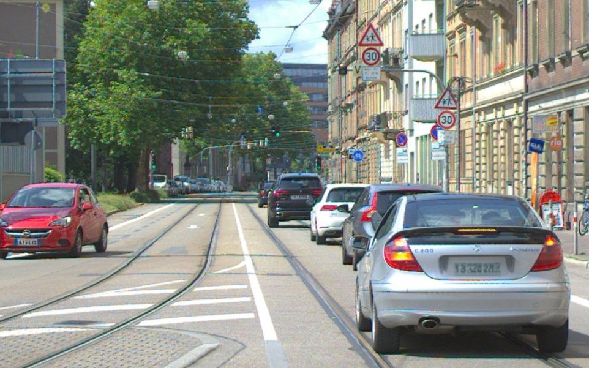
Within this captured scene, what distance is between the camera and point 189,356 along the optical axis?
58.6ft

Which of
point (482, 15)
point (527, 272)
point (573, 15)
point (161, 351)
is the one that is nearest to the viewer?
point (527, 272)

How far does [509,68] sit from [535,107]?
8301 mm

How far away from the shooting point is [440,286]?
17.4 metres

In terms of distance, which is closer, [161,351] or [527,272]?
[527,272]

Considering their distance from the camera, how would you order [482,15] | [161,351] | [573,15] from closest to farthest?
[161,351] → [573,15] → [482,15]

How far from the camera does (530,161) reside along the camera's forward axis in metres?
71.0

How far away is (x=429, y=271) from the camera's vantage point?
691 inches

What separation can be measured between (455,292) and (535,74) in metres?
51.5

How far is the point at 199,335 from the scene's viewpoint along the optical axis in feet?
66.0

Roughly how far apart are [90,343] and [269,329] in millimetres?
2378

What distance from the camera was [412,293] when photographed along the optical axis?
1749 centimetres

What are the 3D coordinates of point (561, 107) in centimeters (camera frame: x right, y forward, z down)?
(791, 6228, -226)

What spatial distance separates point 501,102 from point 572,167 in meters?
14.7

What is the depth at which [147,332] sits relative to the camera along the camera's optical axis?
20776 mm

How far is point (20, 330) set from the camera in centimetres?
2084

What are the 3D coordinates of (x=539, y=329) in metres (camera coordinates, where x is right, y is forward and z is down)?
(2.03, 17.44, 1.20)

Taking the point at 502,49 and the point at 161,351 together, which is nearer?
the point at 161,351

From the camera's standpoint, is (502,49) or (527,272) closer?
(527,272)

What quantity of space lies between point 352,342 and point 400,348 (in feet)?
5.64

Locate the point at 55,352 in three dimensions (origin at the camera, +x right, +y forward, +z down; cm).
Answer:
(-210, 1842, 147)

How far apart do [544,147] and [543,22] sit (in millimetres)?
4521

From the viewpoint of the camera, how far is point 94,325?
21.7 metres
